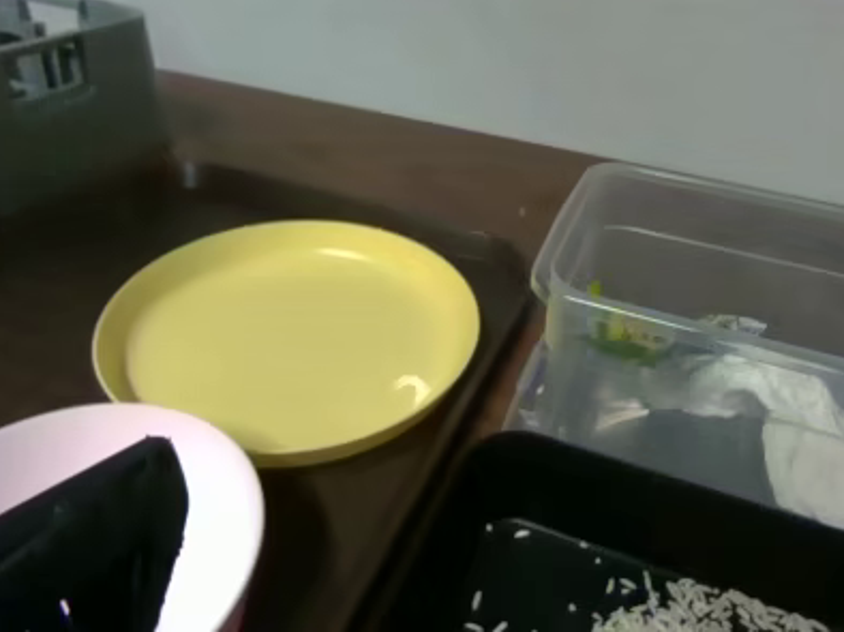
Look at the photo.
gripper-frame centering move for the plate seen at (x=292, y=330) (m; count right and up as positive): (-0.118, -0.124)
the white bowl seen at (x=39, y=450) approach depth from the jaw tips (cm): 11.6
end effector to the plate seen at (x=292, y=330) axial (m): 0.243
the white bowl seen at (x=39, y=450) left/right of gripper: left
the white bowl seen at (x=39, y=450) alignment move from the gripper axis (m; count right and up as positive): (-0.166, -0.095)
